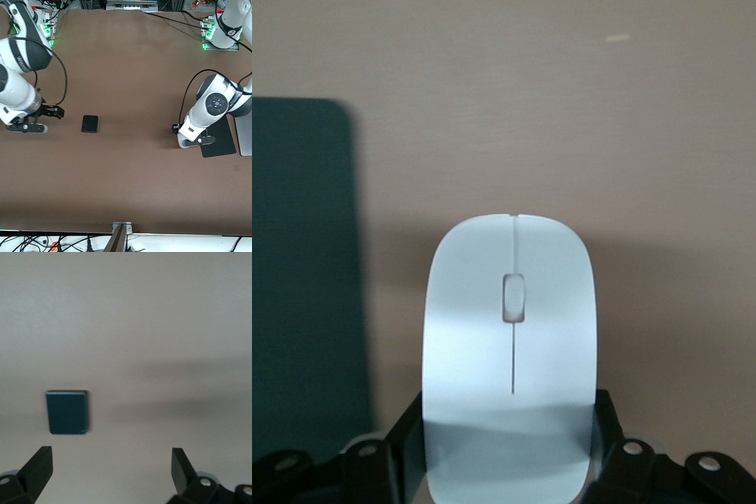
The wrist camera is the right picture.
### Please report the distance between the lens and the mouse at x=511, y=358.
I'd say 12.9 centimetres.

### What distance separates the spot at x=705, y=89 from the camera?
18.8 centimetres.

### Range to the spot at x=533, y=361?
Around 12.9 centimetres.

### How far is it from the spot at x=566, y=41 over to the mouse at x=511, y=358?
Just about 14.6 centimetres.

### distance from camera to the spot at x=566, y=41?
Its depth is about 18.6 centimetres.

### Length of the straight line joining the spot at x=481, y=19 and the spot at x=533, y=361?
It's about 15.3 centimetres.

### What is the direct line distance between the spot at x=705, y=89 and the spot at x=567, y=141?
Roughly 7.1 centimetres.

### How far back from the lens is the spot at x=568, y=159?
It's roughly 19.6 centimetres from the lens.

